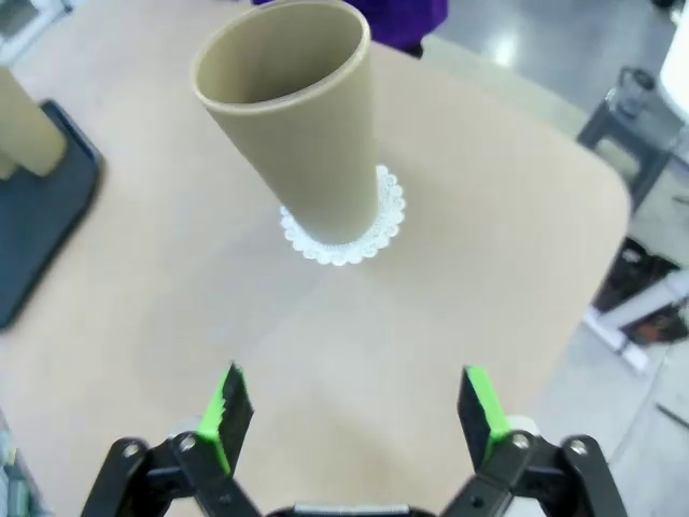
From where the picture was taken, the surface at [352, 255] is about 28.8 centimeters away.
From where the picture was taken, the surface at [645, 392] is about 97.5 centimeters away.
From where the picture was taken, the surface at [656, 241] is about 118.0 centimeters away.
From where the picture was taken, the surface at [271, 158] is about 18.0 centimeters away.
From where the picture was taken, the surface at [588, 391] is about 102.4 centimeters away.
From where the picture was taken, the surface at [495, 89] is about 145.4 centimeters away.
